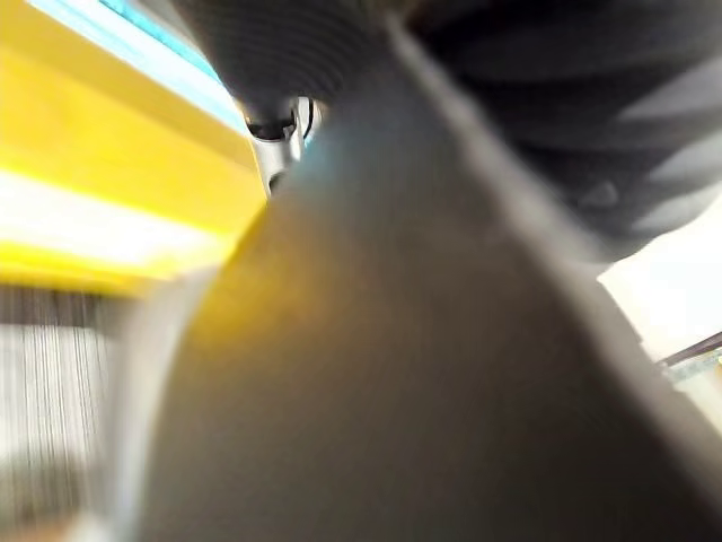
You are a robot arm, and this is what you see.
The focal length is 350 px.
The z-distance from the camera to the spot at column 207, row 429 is 3.5 in.
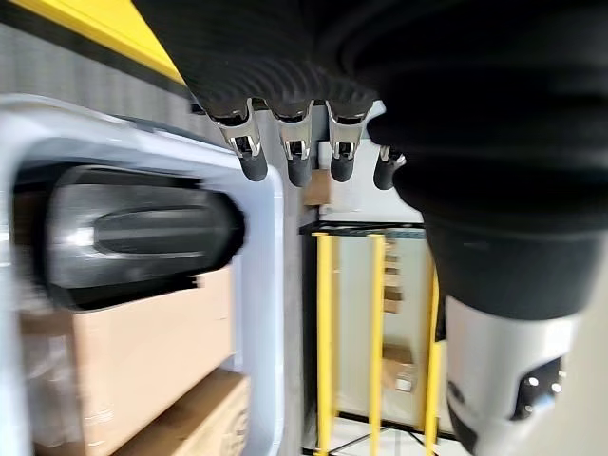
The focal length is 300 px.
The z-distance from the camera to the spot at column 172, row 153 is 10.7 in.
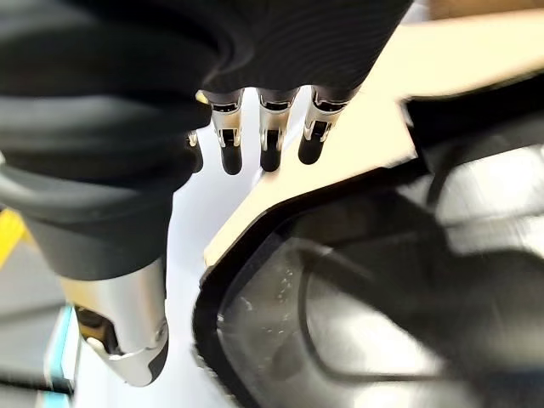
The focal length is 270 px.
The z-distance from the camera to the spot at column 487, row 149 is 5.1 in.
